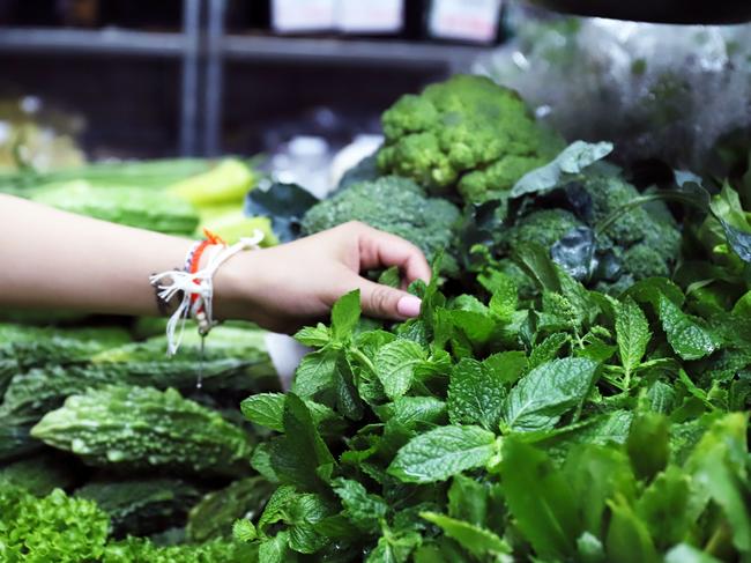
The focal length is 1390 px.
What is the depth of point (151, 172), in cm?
161.0
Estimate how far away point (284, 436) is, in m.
0.857
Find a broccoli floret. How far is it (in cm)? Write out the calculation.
Location: (463, 138)
Endpoints: (385, 135), (560, 142)
Size in pixels = sqrt((560 - 385)^2 + (142 - 135)^2) = 175 px
Real size: about 14.1 cm
Distance = focal length * real size / size in pixels = 1390 * 14.1 / 175 = 112.0 cm
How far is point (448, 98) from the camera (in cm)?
113.5
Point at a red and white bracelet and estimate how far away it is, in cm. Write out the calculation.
Location: (196, 284)
Endpoints: (166, 350), (255, 230)
Size in pixels = sqrt((255 - 166)^2 + (350 - 230)^2) = 149 px
Real size: about 11.2 cm
Distance = focal length * real size / size in pixels = 1390 * 11.2 / 149 = 104.5 cm
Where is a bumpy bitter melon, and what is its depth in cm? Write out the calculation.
Location: (147, 432)
Endpoints: (43, 419), (251, 446)
Size in pixels = sqrt((251 - 43)^2 + (446 - 419)^2) = 210 px
Real size: about 16.9 cm
Distance = focal length * real size / size in pixels = 1390 * 16.9 / 210 = 111.9 cm
